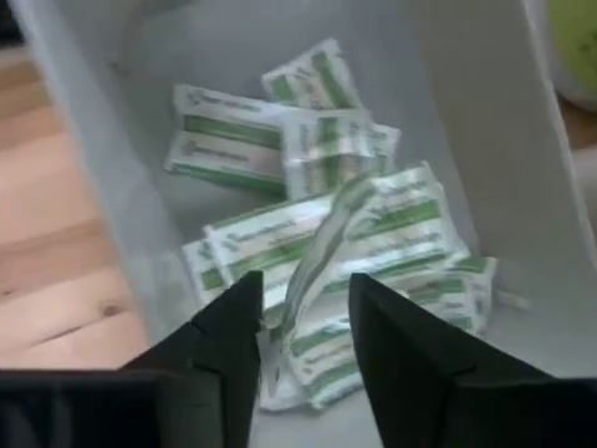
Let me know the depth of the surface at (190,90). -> 15 centimeters
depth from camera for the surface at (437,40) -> 16 centimeters
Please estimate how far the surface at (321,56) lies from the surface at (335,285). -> 9 centimeters
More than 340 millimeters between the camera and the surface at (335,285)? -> nope
